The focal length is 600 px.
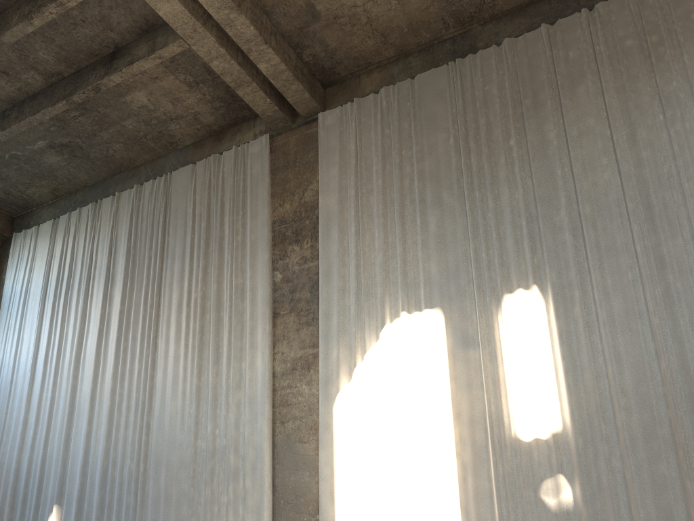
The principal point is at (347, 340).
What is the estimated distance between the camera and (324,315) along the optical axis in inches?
378

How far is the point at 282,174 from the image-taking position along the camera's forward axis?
11.2 m

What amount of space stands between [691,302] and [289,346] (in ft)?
19.2

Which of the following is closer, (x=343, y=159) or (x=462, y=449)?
(x=462, y=449)

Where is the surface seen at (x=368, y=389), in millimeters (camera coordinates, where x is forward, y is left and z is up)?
(8818, -316, -709)

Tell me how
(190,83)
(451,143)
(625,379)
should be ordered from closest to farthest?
1. (625,379)
2. (451,143)
3. (190,83)

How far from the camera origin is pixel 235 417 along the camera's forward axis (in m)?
9.85

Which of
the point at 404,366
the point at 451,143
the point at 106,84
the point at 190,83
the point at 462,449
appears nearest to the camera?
the point at 462,449

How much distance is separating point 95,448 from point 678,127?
10.8 meters

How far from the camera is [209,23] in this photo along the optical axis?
9.40 metres

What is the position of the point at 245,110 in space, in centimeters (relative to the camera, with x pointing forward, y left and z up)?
(1178, 202, 455)

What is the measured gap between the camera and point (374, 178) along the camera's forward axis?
9902mm

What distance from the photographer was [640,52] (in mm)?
8326

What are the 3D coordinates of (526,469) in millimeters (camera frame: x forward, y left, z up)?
(7483, -2261, -1606)

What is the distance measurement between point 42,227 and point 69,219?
3.21ft

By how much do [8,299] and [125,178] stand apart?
4059 millimetres

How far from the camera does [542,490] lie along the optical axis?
24.0 feet

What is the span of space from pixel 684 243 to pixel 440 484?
14.1ft

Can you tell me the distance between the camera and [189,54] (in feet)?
34.1

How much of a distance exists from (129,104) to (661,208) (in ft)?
31.3

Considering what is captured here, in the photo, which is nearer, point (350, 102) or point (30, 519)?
point (350, 102)

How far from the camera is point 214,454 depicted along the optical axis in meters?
9.88

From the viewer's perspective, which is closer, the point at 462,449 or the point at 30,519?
the point at 462,449
